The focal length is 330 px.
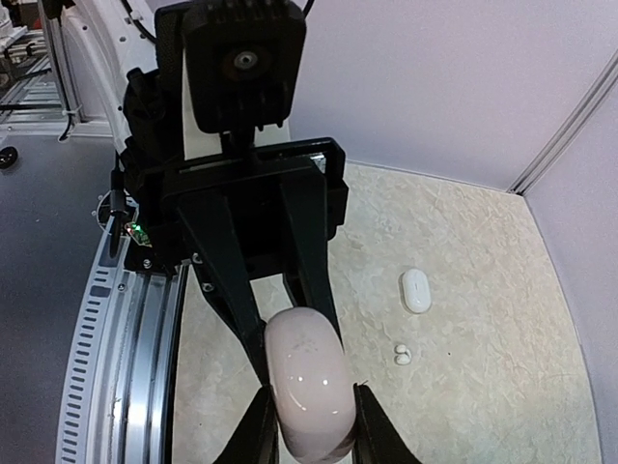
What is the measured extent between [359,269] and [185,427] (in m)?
0.31

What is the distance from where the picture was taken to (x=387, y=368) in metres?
0.39

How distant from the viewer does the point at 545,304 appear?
510 millimetres

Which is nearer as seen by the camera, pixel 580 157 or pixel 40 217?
pixel 40 217

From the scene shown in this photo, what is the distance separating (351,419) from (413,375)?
366mm

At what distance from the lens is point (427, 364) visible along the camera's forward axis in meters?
0.40

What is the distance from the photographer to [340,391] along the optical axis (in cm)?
7.7

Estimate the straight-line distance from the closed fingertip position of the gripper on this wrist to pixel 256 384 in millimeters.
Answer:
289

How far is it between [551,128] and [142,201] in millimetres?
785

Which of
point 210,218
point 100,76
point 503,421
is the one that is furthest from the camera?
point 503,421

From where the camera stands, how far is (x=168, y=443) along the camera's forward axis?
28.4 centimetres

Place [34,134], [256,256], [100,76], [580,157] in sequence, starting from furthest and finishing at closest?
[580,157] → [34,134] → [100,76] → [256,256]

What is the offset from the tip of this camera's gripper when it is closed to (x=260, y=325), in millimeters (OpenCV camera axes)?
(-18, -20, 16)

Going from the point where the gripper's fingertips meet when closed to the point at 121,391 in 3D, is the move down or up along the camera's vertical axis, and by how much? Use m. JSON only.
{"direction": "down", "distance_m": 0.130}

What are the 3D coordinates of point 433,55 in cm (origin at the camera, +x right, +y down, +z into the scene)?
(20.3, -28.9, 46.7)

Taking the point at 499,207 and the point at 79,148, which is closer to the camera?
the point at 79,148

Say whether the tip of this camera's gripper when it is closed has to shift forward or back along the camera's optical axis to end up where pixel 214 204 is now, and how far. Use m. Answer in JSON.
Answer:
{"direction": "forward", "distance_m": 0.032}

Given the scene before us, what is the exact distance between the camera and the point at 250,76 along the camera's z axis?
95 millimetres

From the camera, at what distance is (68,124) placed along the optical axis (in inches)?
19.28

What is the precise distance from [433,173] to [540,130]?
27.6cm

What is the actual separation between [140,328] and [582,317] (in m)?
0.78

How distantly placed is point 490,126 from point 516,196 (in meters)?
0.20

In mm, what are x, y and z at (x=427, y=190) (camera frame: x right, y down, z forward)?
(223, -76, 601)

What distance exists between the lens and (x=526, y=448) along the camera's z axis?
0.34 m

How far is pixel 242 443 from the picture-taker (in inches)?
2.45

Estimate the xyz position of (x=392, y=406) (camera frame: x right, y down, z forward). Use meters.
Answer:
(0.102, 0.218, 0.362)

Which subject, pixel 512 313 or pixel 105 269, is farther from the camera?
pixel 512 313
